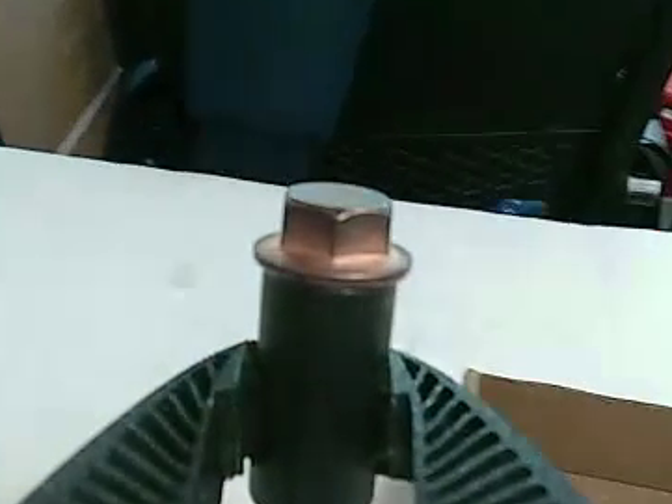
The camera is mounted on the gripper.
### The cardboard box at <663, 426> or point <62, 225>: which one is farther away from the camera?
point <62, 225>

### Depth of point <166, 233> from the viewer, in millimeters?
481 mm

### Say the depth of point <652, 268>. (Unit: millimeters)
471 mm

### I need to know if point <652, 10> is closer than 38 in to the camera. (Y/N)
Y

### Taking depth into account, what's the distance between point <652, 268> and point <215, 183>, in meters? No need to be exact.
0.26 m

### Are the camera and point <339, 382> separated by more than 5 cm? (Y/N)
Y

